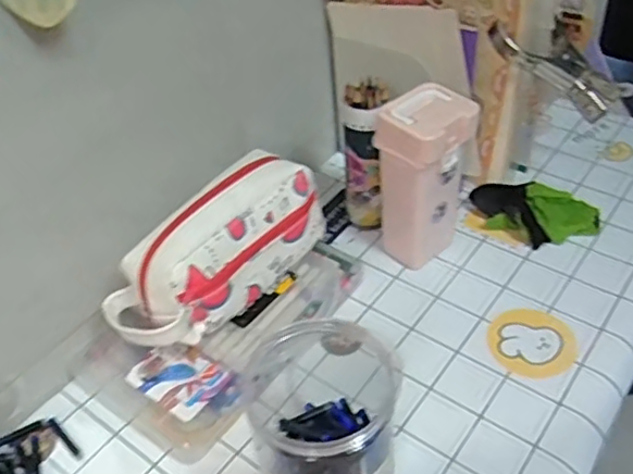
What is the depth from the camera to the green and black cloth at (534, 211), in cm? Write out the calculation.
Opposite edges: (469, 193), (597, 234)
Real span parallel to the image plane ≈ 14.6 cm
Apparent span = √((597 - 469)² + (234 - 193)²) = 134 px
Focal length ≈ 660 px
Distance from the camera = focal length · real span / apparent span = 660 · 14.6 / 134 = 71.9 cm
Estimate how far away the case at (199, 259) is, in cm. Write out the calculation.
Opposite edges: (119, 335), (314, 174)
Real span parallel to the image plane ≈ 22.2 cm
Apparent span = √((314 - 119)² + (335 - 174)²) = 253 px
Distance from the camera = focal length · real span / apparent span = 660 · 22.2 / 253 = 57.9 cm
